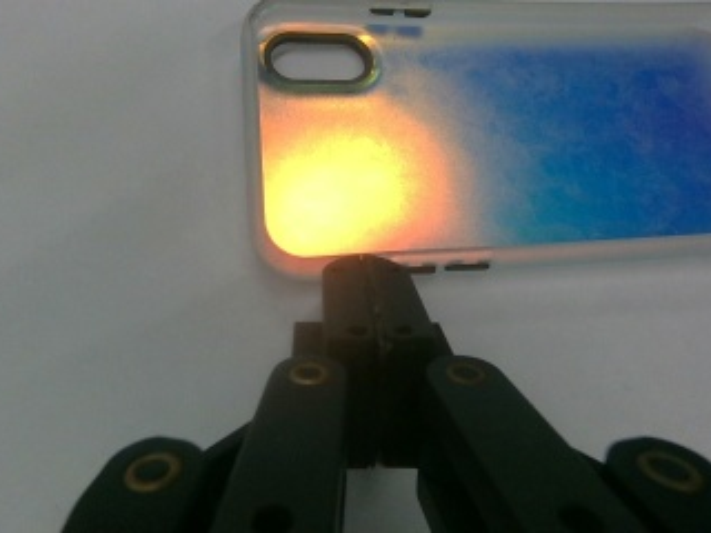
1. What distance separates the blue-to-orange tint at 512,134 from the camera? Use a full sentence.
The blue-to-orange tint at 512,134 is at a depth of 0.120 m.
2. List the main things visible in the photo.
Phone case, black gripper, pale surface
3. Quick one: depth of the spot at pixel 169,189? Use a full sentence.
The distance between the camera and the spot at pixel 169,189 comes out to 0.117 m.
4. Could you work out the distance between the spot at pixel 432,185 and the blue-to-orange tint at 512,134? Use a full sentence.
Measured point to point, the spot at pixel 432,185 and the blue-to-orange tint at 512,134 are 0.027 m apart.
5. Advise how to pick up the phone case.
Grip it gently by its edge so the case doesn't bend or get scratched.
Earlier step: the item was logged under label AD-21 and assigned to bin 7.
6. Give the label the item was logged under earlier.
The item was logged under label AD-21.
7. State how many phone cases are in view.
One
